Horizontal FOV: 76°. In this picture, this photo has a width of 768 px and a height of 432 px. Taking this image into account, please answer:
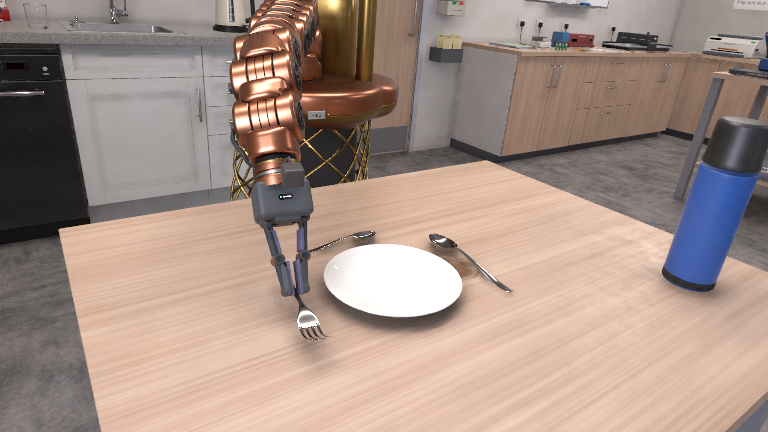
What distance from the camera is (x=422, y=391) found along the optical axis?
0.532 meters

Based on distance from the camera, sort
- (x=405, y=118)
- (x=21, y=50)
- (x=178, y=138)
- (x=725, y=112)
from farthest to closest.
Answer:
(x=725, y=112)
(x=405, y=118)
(x=178, y=138)
(x=21, y=50)

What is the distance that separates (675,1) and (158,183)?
5732 mm

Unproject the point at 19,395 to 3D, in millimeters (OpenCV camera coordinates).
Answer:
(-1058, 521, 1428)

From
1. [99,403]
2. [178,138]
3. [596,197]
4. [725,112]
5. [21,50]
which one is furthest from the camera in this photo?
[725,112]

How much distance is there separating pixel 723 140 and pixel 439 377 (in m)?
0.529

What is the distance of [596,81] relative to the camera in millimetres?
4140

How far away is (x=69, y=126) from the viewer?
2.099 meters

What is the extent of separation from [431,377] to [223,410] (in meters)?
0.223

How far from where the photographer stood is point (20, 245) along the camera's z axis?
7.223 feet

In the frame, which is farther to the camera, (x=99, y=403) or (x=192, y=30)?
(x=192, y=30)

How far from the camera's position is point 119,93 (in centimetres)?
217.1

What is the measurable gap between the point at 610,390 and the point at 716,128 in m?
0.424

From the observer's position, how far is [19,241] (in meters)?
2.227

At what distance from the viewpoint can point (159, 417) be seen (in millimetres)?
475

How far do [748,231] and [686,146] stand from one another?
7.385 feet

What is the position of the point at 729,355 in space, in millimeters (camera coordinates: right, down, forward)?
(444, 179, 631)

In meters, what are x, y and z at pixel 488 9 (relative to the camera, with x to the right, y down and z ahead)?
(0.840, -1.660, 3.954)

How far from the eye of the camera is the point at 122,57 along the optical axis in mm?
2133

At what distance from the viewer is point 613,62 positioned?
13.600 ft

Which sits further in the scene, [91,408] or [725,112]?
[725,112]

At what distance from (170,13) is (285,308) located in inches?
101.84

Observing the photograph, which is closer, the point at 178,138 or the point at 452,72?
the point at 178,138
